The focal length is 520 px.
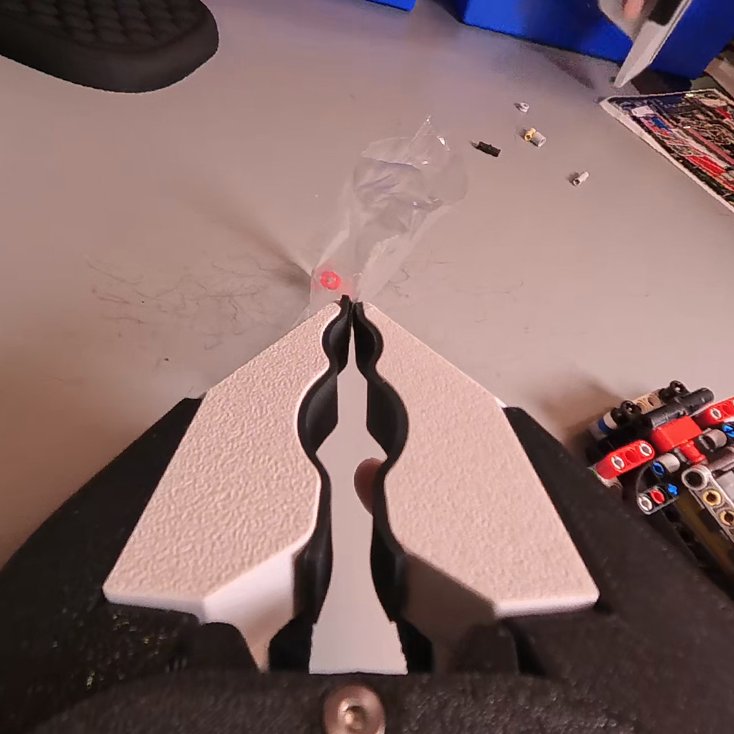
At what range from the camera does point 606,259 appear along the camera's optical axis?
31.9 centimetres

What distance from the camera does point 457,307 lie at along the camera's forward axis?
0.26 meters

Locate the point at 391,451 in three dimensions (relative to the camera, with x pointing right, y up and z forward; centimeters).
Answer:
(0.4, -1.6, 9.8)

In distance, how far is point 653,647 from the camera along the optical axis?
2.39 inches

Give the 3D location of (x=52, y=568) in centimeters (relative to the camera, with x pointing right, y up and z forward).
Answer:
(-4.0, -2.6, 6.7)

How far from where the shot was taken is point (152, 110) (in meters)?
0.29

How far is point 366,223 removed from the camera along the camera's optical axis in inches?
4.60

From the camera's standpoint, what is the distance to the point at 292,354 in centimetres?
10.8

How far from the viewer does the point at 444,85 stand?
1.315 ft

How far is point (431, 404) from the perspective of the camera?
96mm

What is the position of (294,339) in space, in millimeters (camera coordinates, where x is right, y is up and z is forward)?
(-16, 6, 113)

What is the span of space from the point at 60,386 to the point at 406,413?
5.89 inches

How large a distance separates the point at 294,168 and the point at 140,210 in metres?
0.09

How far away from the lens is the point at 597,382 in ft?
0.84
